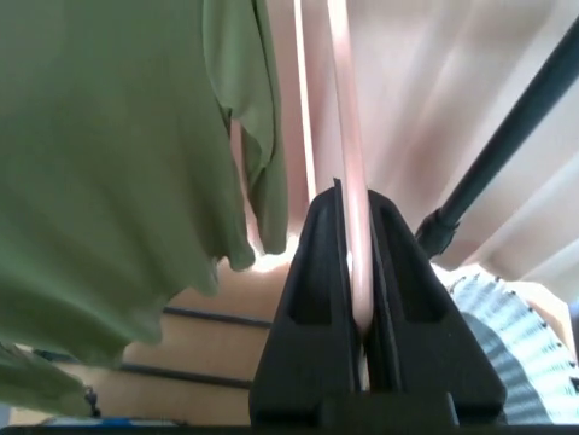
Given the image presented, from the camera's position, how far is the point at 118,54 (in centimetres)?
36.0

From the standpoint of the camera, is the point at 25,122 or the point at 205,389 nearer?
the point at 25,122

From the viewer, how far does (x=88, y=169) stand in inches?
16.73

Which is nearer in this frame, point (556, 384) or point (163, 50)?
point (163, 50)

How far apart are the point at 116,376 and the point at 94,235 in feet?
2.155

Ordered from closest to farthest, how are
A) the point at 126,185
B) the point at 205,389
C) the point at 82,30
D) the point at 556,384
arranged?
the point at 82,30, the point at 126,185, the point at 556,384, the point at 205,389

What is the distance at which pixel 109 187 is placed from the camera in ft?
1.529

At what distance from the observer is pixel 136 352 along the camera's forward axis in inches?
40.58

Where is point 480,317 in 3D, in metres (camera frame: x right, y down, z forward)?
(0.421, 0.219, 0.823)

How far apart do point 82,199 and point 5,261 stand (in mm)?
92

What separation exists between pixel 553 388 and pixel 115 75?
862 mm

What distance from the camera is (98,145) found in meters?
0.414

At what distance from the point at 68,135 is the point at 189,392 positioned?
805mm

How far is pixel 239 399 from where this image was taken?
99.6 centimetres

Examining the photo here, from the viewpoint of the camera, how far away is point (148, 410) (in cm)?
97.6

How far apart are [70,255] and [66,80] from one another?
8.81 inches

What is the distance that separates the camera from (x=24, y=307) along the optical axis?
46.4 centimetres

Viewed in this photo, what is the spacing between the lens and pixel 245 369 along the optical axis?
3.370ft

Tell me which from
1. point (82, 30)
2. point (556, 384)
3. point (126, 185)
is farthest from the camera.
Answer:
point (556, 384)

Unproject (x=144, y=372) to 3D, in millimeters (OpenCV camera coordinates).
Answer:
(-363, 390, 1011)

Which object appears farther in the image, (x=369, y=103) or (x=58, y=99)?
(x=369, y=103)

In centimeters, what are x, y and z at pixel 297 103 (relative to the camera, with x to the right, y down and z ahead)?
(1.6, -20.9, 71.9)

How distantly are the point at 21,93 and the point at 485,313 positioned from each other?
33.87 inches
